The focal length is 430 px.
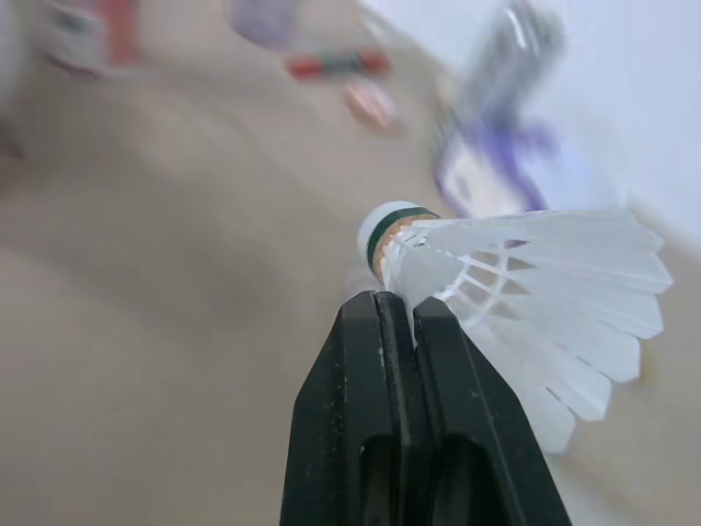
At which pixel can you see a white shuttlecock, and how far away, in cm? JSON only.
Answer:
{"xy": [526, 275], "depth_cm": 11.9}

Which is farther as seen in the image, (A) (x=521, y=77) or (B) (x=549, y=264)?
(A) (x=521, y=77)

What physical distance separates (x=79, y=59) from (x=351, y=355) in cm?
36.7

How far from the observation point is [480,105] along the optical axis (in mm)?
384

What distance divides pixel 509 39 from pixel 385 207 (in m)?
0.296

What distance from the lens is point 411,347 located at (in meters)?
0.072

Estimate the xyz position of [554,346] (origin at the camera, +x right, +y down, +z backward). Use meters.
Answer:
(0.058, 0.023, -0.123)

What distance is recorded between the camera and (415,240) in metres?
0.109

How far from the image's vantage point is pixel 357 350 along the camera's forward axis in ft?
0.223

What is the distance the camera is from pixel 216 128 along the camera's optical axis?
344mm

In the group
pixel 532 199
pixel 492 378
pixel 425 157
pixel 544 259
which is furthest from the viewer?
pixel 425 157

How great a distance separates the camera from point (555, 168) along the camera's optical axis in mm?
363

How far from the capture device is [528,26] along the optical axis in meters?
0.343

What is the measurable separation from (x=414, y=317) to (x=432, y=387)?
17 millimetres

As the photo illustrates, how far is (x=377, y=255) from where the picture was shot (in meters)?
0.115

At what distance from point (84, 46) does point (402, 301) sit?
351 millimetres

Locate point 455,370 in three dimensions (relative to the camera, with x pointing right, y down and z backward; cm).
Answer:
(1.5, 1.6, -6.5)

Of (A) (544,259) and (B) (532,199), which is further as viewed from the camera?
(B) (532,199)
